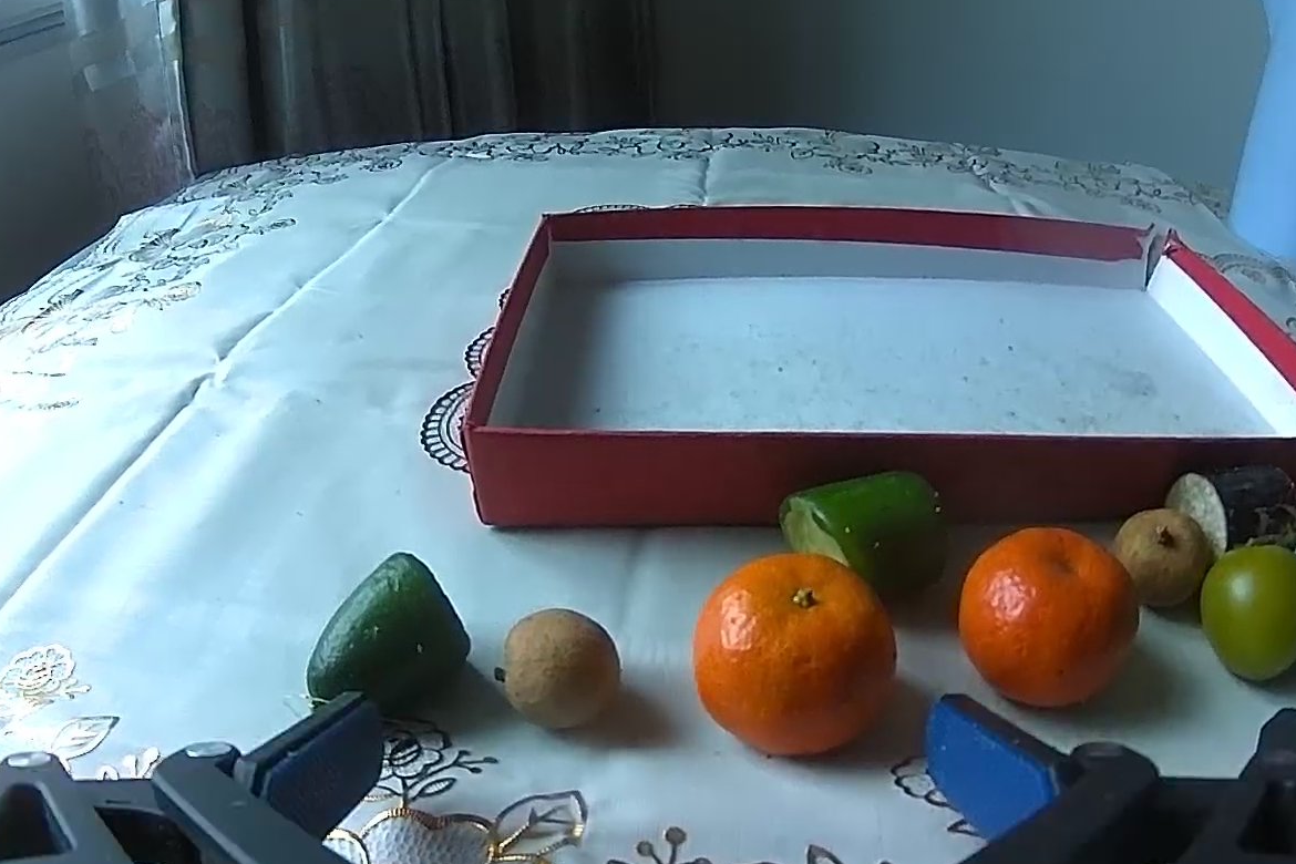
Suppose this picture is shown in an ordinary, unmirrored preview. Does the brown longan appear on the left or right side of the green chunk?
Left.
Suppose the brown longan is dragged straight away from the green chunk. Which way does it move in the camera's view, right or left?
Left.
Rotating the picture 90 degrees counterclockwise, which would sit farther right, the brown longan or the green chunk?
The brown longan.
